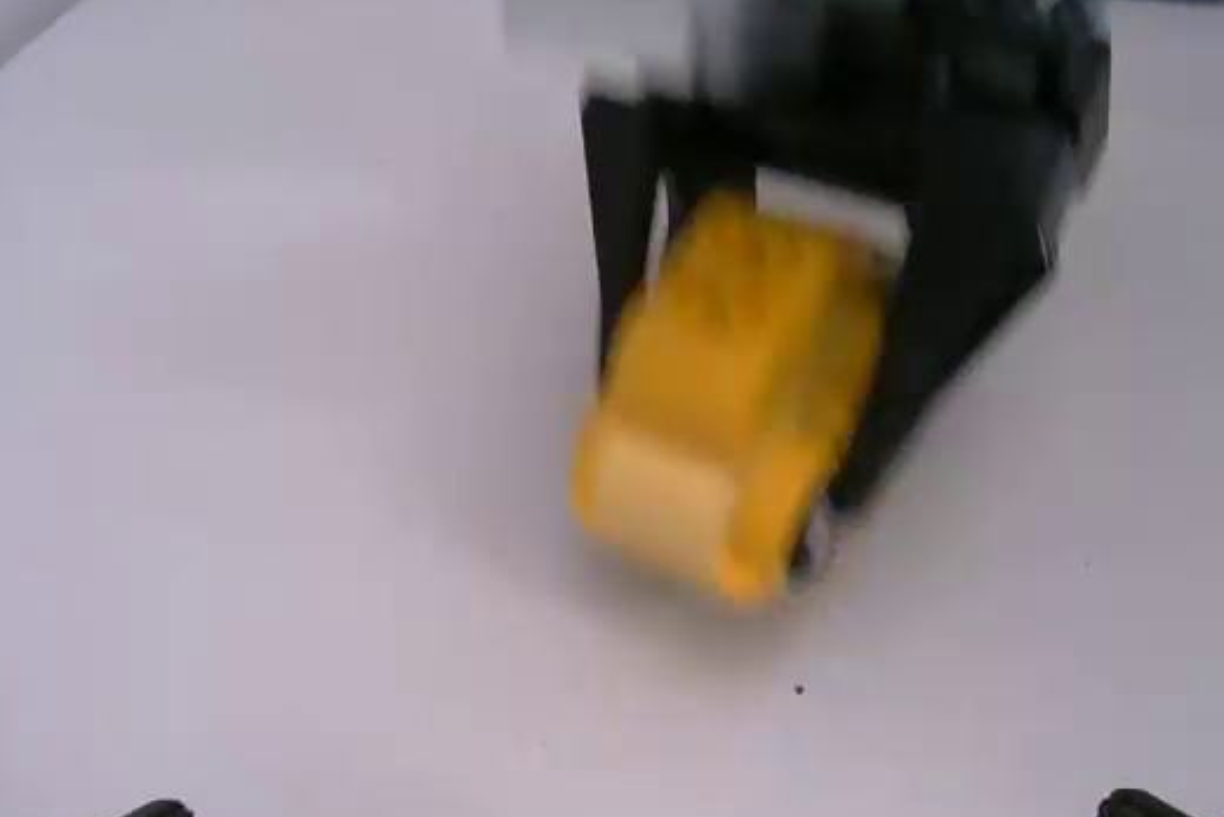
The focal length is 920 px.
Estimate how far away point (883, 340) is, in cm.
18.7
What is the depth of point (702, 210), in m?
0.21
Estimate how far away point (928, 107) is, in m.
0.17
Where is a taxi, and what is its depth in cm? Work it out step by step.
Location: (721, 375)
Endpoints: (663, 572), (796, 217)
Size in the image = √((796 − 663)² + (572 − 217)²) = 379 px
Physical size ≈ 8.1 cm
Depth = focal length × physical size / size in the image = 920 × 8.1 / 379 = 19.7 cm
